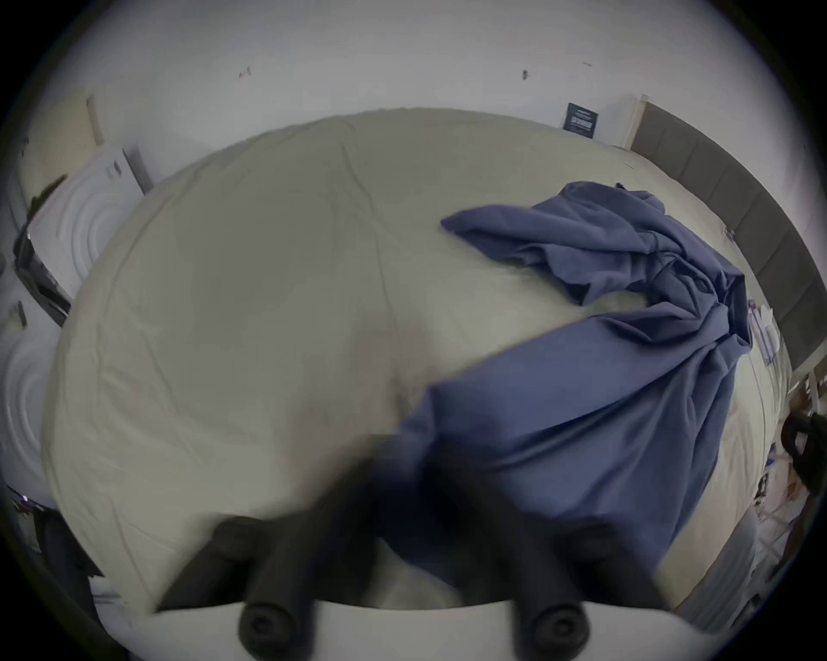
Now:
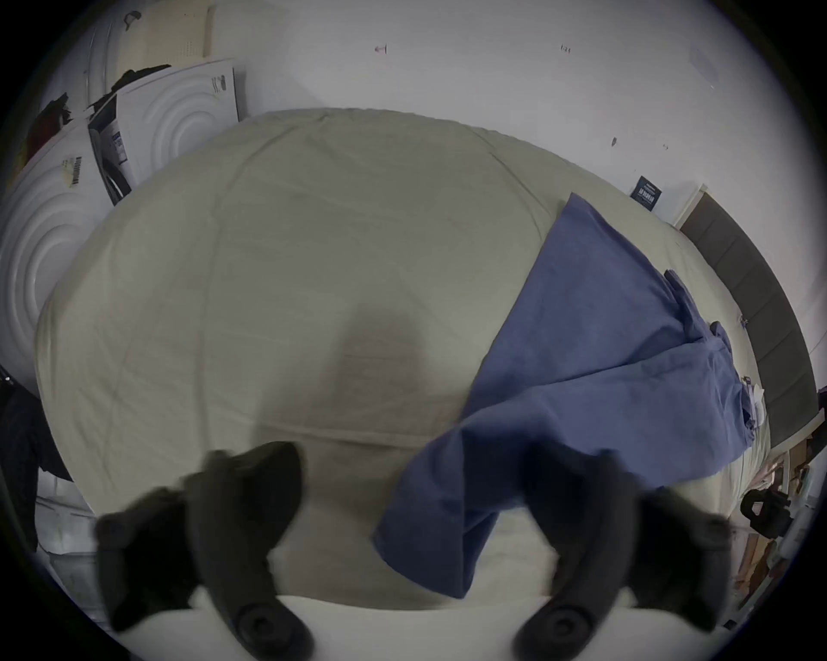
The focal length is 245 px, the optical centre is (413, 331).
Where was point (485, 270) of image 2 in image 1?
[230, 366]
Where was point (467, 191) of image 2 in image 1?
[262, 231]
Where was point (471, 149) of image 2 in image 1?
[317, 150]
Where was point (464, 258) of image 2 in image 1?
[215, 355]
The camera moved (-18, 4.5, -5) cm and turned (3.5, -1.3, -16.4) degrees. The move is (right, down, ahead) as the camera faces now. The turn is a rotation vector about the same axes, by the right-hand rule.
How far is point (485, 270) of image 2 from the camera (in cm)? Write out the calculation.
In image 1: (230, 366)
Lens distortion: too large to triangulate
Estimated depth ≈ 18.6 cm
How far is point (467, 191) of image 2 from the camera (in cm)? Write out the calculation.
In image 1: (262, 231)
Lens distortion: too large to triangulate
Estimated depth ≈ 26.2 cm
